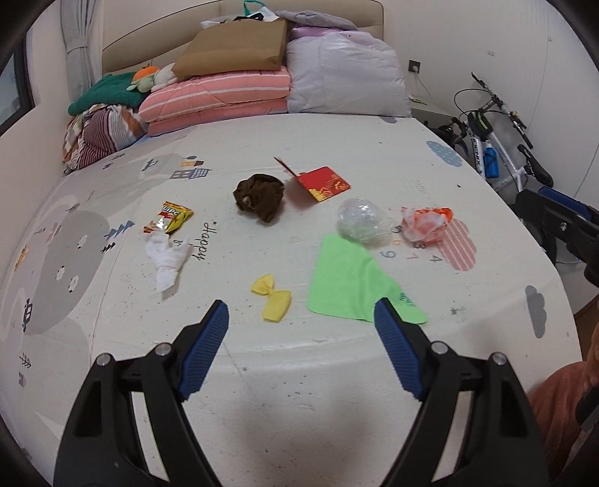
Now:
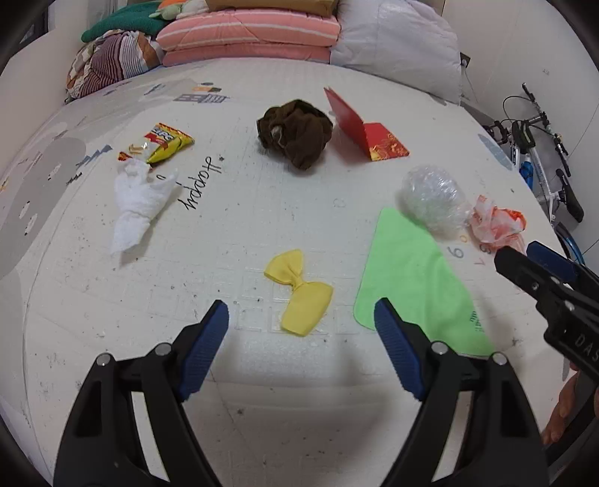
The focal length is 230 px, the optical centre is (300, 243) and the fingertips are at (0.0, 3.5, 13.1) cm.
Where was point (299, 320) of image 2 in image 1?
[273, 313]
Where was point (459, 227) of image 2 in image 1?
[385, 235]
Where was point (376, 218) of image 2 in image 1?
[320, 243]
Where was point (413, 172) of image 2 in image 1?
[341, 206]
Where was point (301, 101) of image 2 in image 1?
[258, 175]
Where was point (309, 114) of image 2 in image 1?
[265, 182]
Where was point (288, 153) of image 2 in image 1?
[256, 212]
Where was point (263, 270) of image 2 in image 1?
[250, 289]
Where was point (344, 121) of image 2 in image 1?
[294, 177]
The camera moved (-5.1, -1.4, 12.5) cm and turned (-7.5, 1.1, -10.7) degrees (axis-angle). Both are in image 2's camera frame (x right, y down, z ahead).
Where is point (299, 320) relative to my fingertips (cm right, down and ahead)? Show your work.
Match in image 1: (273, 313)
Lens distortion: small
Corrected for the turn = (273, 313) rotated by (7.5, -1.1, 10.7) degrees = (260, 275)
Parallax in y = 275 - 320 = -45 px
Pixels from centre = 275 - 243 = 32 px
Depth = (focal length × move down - pixels from centre × move ahead) / parallax = (230 × (-1.4) - 32 × 12.5) / (-45) = (-322 - 400) / (-45) = -722 / (-45) = 16.0 cm
Right of the camera = (x - centre x) × depth / focal length = (299 - 300) × 16.0 / 230 = -0.1 cm
Down from the camera = (y - centre y) × depth / focal length = (320 - 243) × 16.0 / 230 = 5.4 cm
Offset = (right, down, depth) - fingertips = (-0.1, 5.4, 16.0) - (0.0, 3.5, 13.1) = (-0.1, 1.9, 2.9) cm
Between the fingers? no
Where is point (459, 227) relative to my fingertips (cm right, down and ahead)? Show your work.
Match in image 1: (385, 235)
Lens distortion: too large to triangulate
Estimated depth ≈ 21.4 cm
Right of the camera ≈ 17.8 cm
Down from the camera ≈ -1.8 cm
Offset = (right, down, depth) - fingertips = (17.8, -1.8, 21.4) - (0.0, 3.5, 13.1) = (17.8, -5.3, 8.3) cm
Between the fingers? no
